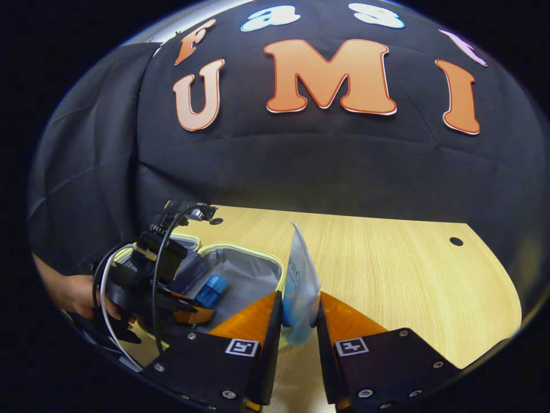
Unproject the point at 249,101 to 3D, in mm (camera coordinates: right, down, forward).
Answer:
(-88, -362, 475)

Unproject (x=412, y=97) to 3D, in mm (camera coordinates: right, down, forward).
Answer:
(350, -339, 300)

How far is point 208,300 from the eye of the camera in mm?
278

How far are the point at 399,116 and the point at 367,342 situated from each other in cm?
53.6

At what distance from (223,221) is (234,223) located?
0.183 ft

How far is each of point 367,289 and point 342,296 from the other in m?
0.058

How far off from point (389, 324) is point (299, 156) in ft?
1.738

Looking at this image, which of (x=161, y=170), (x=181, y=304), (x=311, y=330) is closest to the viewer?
(x=311, y=330)

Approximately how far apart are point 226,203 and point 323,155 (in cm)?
44.2

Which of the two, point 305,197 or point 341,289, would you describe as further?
point 305,197

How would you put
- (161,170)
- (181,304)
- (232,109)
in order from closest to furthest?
1. (181,304)
2. (232,109)
3. (161,170)

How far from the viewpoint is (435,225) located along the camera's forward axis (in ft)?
1.567

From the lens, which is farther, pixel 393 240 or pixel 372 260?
pixel 393 240

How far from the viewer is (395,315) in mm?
230

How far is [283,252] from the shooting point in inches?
18.39

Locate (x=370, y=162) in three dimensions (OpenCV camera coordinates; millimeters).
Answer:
(266, -146, 461)

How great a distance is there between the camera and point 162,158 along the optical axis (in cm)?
71.2

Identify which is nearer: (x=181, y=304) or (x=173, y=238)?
(x=181, y=304)

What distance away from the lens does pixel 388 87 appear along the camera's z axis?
1.029 ft

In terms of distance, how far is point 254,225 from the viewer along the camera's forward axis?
61.4 cm

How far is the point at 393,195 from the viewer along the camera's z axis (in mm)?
491

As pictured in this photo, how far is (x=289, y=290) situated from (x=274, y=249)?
377 mm

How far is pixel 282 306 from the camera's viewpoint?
0.393 feet
